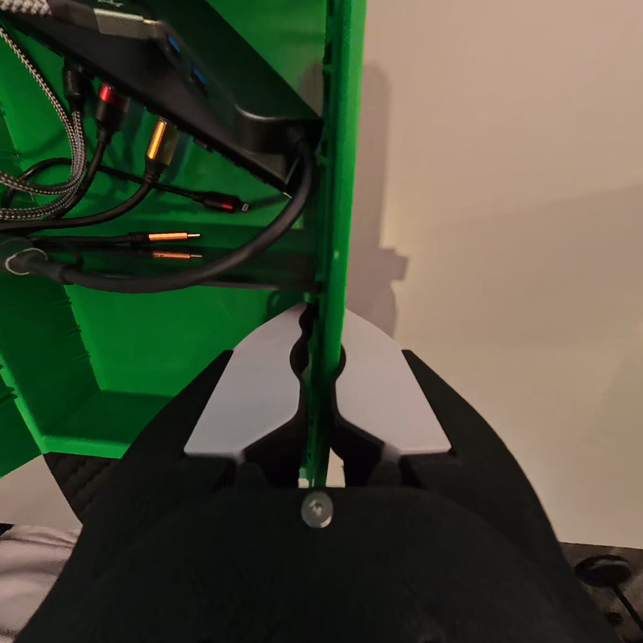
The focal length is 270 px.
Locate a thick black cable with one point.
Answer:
(278, 229)

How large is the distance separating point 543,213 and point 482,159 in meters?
0.049

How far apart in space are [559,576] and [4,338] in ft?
0.864

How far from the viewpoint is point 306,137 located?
81 millimetres

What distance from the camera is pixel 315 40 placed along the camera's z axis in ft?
0.432

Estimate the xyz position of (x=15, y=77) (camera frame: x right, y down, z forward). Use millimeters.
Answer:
(-164, -131, 145)

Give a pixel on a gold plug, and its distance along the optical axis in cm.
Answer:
(158, 142), 12.6 cm

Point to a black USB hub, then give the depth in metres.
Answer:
(195, 87), 0.080 metres

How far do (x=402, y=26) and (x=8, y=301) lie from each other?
0.266m

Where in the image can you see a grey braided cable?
(74, 153)

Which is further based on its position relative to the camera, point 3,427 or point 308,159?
point 3,427

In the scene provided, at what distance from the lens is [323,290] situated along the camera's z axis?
101 mm

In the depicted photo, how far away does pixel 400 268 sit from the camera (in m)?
0.177

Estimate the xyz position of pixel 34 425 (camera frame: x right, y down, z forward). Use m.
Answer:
(-0.196, 0.071, 0.184)

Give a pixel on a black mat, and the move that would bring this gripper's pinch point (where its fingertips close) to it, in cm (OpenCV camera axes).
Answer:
[69, 473], offset (-24.2, 15.3, 11.6)

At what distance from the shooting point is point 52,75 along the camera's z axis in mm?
141

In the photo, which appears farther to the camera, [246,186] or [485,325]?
[485,325]

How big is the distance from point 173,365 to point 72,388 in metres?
0.076

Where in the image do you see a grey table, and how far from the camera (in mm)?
[504,243], 166 mm

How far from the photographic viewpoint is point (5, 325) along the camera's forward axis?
0.540 ft

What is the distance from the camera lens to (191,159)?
0.505ft

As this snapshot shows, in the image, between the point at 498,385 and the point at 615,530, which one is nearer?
the point at 498,385

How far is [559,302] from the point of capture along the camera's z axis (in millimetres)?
178
